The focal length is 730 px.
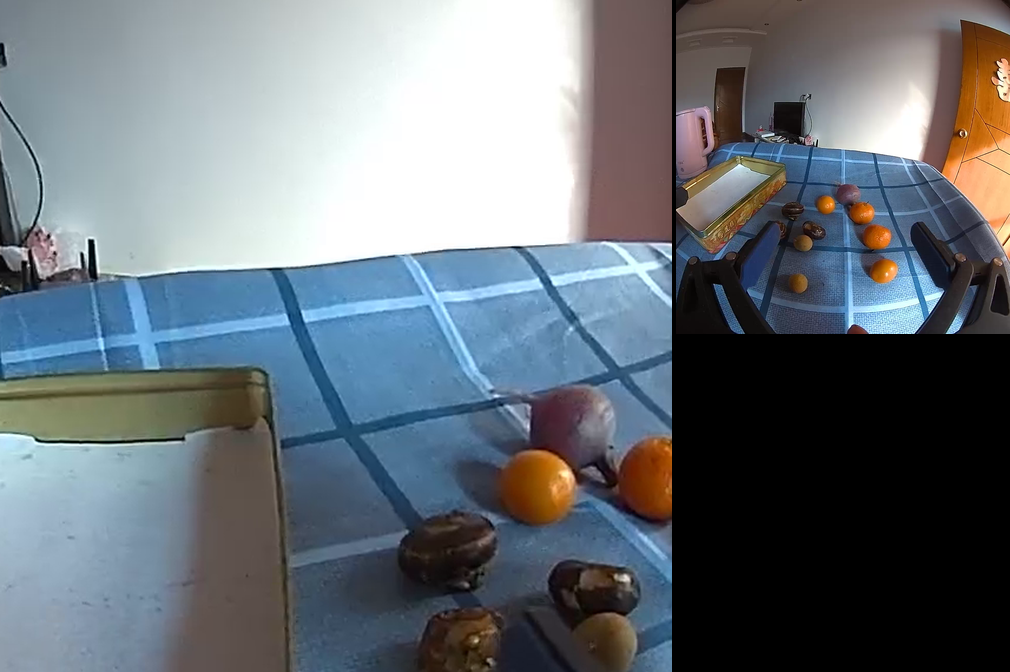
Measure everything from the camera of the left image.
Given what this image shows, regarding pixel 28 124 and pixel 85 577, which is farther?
pixel 28 124

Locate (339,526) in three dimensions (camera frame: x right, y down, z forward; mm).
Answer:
(3, 94, 351)

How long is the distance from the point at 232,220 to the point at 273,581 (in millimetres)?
1398

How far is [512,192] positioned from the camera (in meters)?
1.39

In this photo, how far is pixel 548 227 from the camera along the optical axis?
138.4cm

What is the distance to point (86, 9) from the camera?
155.5 centimetres

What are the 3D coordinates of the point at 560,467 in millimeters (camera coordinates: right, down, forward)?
(115, 63, 347)

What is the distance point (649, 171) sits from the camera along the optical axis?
1263mm

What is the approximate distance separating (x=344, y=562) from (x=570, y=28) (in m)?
1.21

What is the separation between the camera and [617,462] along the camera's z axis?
404 millimetres

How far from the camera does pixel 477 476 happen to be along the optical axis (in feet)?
1.28

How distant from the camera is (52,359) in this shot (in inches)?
17.73

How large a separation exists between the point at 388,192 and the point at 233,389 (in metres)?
1.14

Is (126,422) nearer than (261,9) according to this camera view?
Yes

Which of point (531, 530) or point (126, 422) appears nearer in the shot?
point (531, 530)

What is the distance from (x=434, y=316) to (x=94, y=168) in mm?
1431

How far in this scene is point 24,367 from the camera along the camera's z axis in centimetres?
44.4

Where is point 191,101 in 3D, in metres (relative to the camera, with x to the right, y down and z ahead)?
(-0.310, -0.538, 1.558)

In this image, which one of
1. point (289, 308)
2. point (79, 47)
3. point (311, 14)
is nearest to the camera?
point (289, 308)

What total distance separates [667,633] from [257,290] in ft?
1.15

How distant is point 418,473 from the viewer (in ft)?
1.29

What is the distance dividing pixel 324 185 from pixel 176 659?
1.35 m

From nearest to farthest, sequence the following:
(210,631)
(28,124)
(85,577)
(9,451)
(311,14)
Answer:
(210,631), (85,577), (9,451), (311,14), (28,124)
